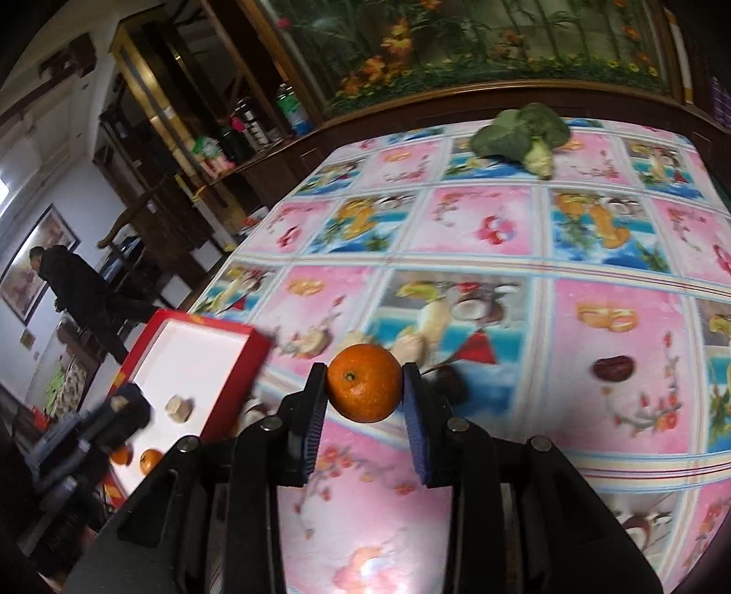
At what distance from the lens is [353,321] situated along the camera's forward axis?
0.241 metres

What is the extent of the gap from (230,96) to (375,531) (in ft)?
7.564

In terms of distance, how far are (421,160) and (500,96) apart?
0.796 m

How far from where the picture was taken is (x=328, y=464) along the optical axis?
0.164 meters

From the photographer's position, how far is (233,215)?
2000 millimetres

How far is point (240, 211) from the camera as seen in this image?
197.3 centimetres

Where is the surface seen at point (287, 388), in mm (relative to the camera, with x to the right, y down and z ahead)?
(-63, 72, 222)

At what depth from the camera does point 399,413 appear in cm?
17.1

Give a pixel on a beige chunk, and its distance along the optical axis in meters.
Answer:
[178, 407], 0.222 meters

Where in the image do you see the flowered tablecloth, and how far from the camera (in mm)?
(480,228), 250 mm

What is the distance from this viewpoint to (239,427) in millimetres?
211

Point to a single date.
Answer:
(612, 368)

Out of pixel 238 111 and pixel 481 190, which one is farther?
pixel 238 111

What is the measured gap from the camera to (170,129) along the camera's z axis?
4.864 ft

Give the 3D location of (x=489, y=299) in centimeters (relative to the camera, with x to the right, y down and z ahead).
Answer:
(9.6, -0.1, 19.6)

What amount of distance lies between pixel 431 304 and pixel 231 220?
2181mm

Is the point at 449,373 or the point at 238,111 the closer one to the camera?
the point at 449,373

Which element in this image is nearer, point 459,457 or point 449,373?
point 459,457

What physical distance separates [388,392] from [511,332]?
0.384 feet

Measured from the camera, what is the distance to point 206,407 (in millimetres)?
232

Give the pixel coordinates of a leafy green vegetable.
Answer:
(521,133)
